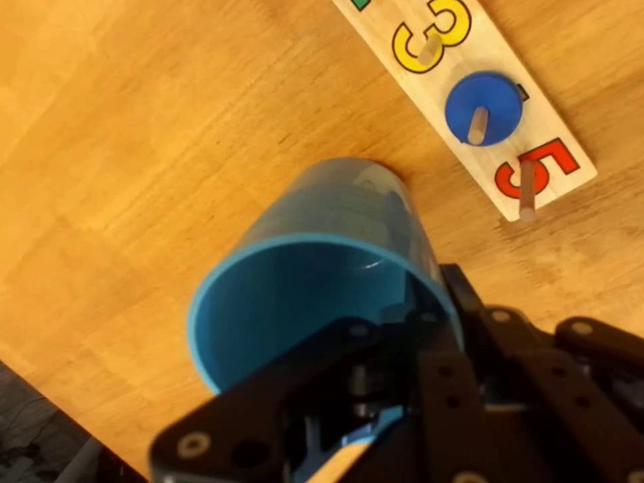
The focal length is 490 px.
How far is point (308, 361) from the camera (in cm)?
10.7
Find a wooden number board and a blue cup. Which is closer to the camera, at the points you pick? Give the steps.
Wooden number board: pixel (539, 125), depth ≈ 25.3 cm
Blue cup: pixel (338, 211), depth ≈ 14.0 cm
Comparison: 14.0 < 25.3
Closer to the camera: blue cup
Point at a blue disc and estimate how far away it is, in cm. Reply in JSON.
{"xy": [485, 107], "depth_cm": 24.4}
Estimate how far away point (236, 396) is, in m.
0.096
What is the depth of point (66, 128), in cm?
35.6
